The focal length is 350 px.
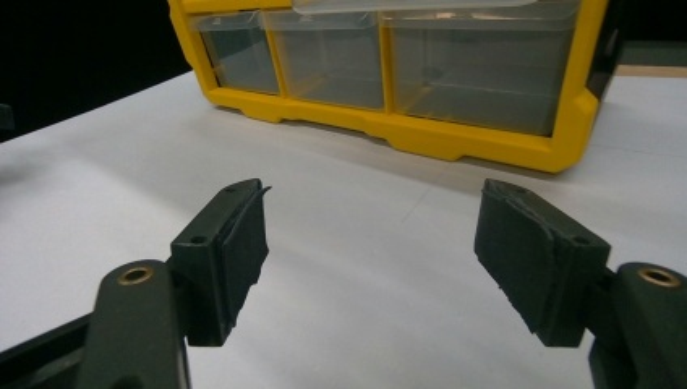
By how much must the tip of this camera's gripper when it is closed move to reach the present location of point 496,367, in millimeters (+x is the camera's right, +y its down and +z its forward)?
(53, 63, 28)

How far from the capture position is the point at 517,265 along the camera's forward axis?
3.32 inches

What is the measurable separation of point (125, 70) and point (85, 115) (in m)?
0.315

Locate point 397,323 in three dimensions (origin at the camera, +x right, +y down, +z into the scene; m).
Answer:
(0.025, 0.060, 0.163)

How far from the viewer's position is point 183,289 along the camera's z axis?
7.0cm

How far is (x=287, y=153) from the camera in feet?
1.025

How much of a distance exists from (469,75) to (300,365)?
201mm

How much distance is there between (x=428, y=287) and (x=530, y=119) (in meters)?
0.129

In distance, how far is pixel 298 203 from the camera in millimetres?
249

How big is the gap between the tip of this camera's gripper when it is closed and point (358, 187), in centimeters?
14.3

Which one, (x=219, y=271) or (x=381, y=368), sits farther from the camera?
(x=381, y=368)

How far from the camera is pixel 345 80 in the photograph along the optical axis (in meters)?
0.295

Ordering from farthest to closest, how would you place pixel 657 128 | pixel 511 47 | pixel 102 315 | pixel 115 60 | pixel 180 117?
pixel 115 60 > pixel 180 117 > pixel 657 128 > pixel 511 47 > pixel 102 315

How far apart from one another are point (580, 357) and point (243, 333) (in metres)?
0.146

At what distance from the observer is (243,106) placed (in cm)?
38.4

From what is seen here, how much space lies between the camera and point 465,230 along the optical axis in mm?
205

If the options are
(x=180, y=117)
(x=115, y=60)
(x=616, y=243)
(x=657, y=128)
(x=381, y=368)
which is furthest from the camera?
(x=115, y=60)

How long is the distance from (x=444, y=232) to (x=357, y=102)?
146mm

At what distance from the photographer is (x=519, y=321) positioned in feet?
0.508

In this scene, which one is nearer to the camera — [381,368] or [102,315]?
[102,315]

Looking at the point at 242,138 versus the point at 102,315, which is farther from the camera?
the point at 242,138

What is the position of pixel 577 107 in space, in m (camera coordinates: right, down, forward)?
(0.128, -0.047, 0.191)

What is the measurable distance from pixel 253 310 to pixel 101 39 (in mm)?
767

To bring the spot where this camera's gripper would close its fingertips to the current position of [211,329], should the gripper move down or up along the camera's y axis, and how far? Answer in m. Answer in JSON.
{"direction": "down", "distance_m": 0.022}

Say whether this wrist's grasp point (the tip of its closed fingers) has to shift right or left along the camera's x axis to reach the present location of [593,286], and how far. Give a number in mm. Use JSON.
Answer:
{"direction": "right", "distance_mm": 41}

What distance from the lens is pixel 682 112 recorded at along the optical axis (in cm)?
27.3

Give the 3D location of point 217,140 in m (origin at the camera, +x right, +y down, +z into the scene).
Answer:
(-0.126, -0.054, 0.354)
